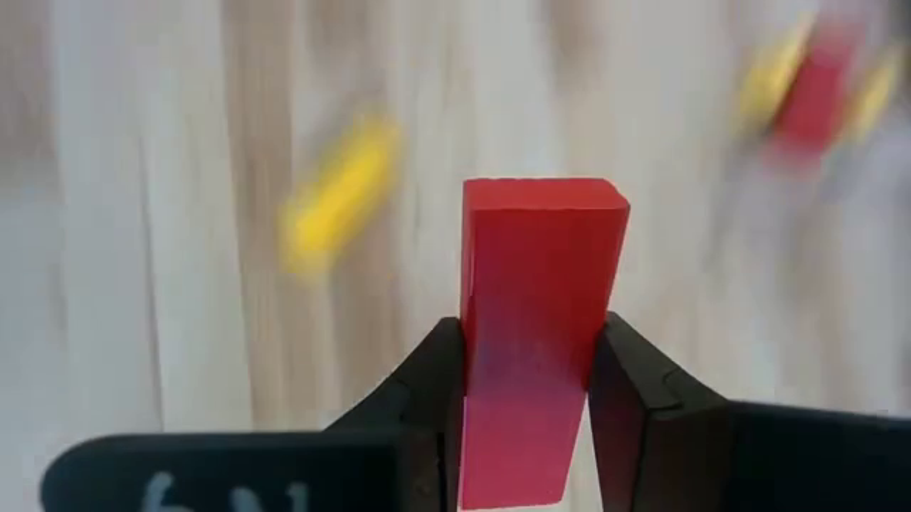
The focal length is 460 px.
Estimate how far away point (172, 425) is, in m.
0.230
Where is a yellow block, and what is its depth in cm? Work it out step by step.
Pixel: (330, 208)
Endpoints: (285, 264), (396, 126)
Apparent size = sqrt((396 - 285)**2 + (264 - 126)**2) = 177 px
Physical size ~ 9.6 cm
Distance from the camera = focal length * physical size / apparent size = 460 * 9.6 / 177 = 24.9 cm
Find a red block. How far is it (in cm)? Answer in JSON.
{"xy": [543, 225], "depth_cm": 7.9}
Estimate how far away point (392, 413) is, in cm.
6.3
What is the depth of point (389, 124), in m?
0.257
